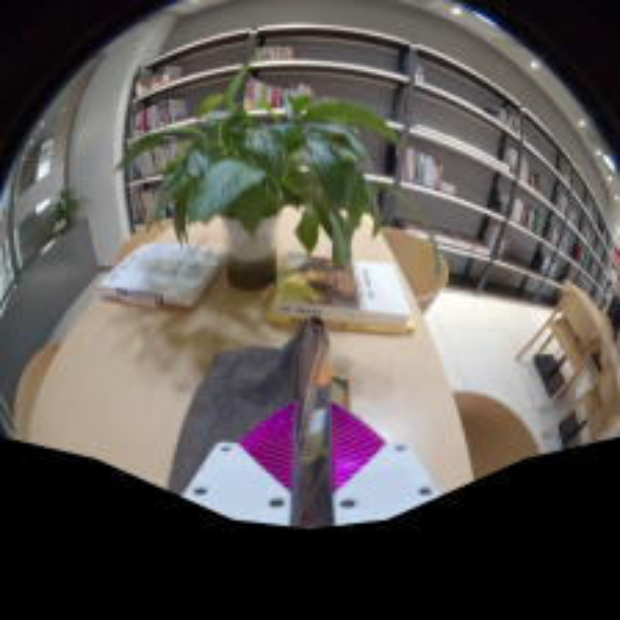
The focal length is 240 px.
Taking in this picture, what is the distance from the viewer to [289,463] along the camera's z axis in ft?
0.273

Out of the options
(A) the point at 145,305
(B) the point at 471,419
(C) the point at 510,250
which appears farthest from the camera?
(C) the point at 510,250

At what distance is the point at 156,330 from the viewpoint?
0.327 meters

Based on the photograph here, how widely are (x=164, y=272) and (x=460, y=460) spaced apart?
556 mm

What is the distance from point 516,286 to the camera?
2166 millimetres

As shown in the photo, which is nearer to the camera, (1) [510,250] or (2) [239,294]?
(2) [239,294]

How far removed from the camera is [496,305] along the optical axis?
1859mm

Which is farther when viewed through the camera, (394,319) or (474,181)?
(474,181)

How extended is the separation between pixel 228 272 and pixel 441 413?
0.410 metres

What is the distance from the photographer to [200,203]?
18.8 centimetres

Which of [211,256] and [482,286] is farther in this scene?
[482,286]

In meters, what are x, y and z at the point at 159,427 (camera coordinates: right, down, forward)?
(-0.174, 0.136, 0.212)

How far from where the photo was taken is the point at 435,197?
1718 mm

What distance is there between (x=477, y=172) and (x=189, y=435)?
7.973ft

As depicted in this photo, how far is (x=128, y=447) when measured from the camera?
0.180m

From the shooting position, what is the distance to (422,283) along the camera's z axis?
748 millimetres

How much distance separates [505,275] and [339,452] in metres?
3.038

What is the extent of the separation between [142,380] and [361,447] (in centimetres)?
29.9

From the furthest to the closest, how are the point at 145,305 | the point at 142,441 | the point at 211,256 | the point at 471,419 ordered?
the point at 211,256, the point at 145,305, the point at 471,419, the point at 142,441

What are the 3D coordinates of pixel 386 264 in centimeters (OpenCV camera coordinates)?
(14.9, -8.9, 45.8)

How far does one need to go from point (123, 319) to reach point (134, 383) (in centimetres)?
15.2

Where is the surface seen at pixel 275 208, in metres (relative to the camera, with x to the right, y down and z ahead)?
(-0.053, -0.151, 0.342)

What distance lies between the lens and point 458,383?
3.926 ft
